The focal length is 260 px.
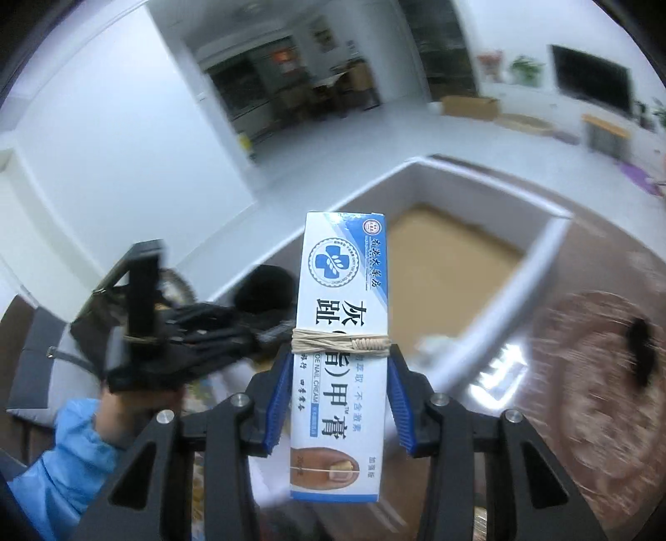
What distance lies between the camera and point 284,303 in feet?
0.905

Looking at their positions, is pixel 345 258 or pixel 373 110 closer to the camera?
pixel 345 258

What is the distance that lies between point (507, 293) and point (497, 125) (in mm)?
2880

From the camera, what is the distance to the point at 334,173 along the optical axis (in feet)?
7.037

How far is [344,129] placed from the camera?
3161mm

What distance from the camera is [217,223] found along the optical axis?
79.74 inches

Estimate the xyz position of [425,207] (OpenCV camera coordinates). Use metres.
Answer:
(0.179, -0.160, 0.482)

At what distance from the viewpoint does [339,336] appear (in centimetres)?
10.8

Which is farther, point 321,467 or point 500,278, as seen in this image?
point 500,278

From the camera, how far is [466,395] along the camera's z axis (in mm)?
270

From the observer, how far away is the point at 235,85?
3.480 metres

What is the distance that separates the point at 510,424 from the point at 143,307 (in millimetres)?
218

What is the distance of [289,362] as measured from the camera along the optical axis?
0.105 m

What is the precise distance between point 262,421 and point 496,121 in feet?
10.322

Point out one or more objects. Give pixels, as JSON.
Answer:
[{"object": "brown patterned table", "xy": [604, 354]}]

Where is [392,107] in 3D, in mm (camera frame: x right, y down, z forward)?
(894, -2871, 3334)

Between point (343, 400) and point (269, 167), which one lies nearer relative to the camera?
point (343, 400)

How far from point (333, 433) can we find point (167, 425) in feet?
0.220
